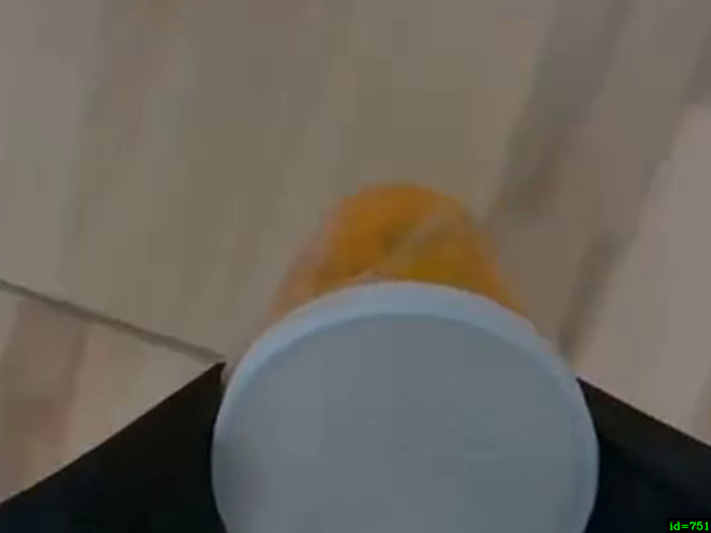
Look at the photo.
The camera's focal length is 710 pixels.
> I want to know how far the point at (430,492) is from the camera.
roughly 8.0 centimeters
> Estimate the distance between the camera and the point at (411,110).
roughly 20.2 centimeters
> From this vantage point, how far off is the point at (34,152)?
roughly 22.2 centimeters
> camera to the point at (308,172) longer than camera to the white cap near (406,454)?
yes
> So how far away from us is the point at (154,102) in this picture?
roughly 21.2 centimeters
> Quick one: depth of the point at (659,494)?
roughly 7.1 centimeters
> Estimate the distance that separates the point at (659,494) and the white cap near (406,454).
roughly 2.6 centimeters
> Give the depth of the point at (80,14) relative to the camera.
roughly 21.0 centimeters
